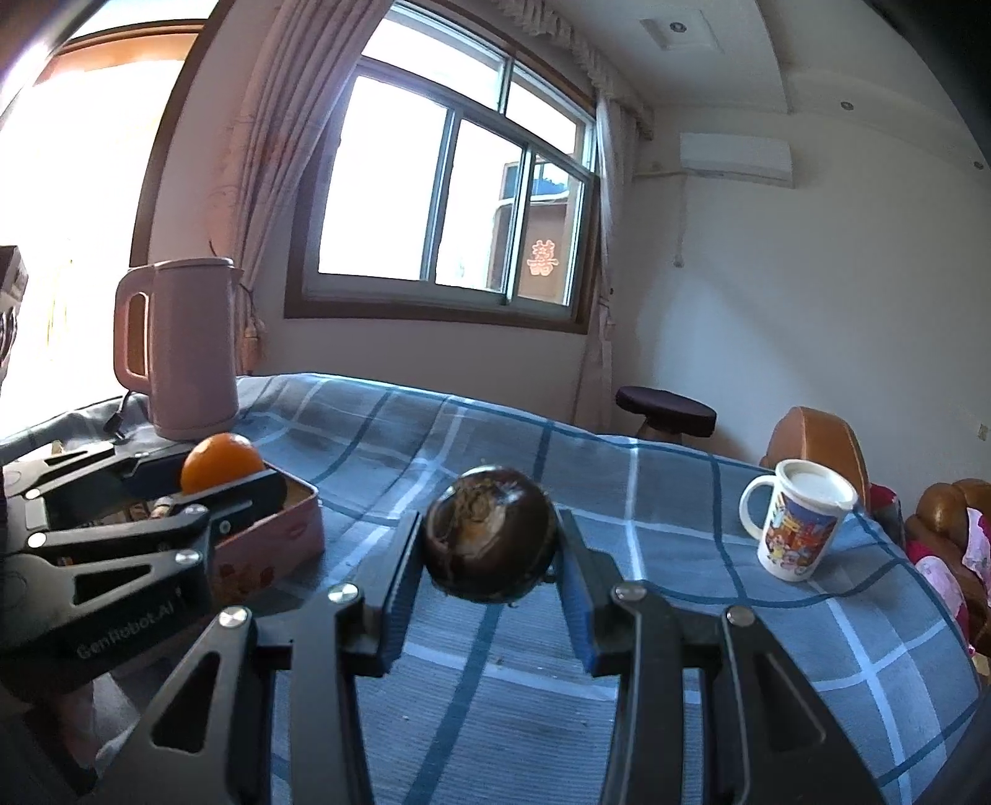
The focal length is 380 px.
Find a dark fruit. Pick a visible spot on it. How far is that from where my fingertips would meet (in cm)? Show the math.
Where the fingertips would meet: pixel (487, 528), depth: about 12.9 cm
Dark fruit: pixel (489, 534), depth: about 9.8 cm
Forward = object depth - fingertip depth = 9.8 - 12.9 = -3.1 cm
Right of the fingertips: about 0.0 cm
Down from the fingertips: about -0.7 cm
Total distance = sqrt(forward^2 + right^2 + down^2) = sqrt((-3.1)^2 + 0.0^2 + (-0.7)^2) = 3.2 cm
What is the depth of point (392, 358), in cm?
145.0
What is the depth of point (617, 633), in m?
0.068
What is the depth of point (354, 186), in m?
1.159
